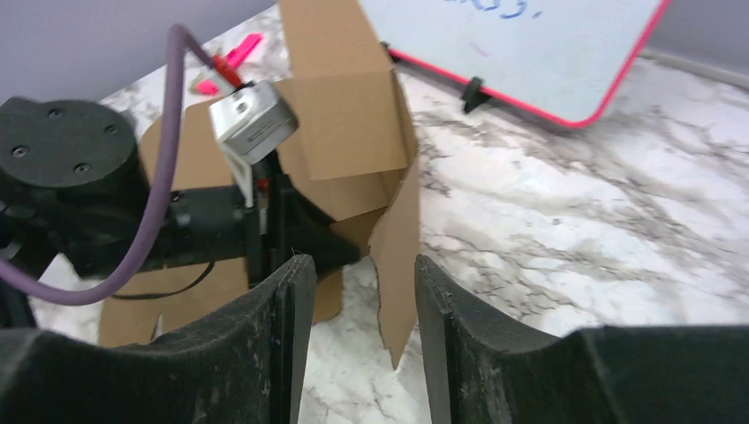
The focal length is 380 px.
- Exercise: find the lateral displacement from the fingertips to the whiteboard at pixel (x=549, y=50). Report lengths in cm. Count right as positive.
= 18.4
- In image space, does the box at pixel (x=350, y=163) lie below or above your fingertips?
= above
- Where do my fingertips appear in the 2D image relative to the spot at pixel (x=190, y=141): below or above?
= below
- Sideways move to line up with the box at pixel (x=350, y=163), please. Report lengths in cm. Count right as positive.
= -1.0
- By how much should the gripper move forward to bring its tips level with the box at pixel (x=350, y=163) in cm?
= 8.3
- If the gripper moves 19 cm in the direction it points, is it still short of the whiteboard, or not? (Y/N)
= Y
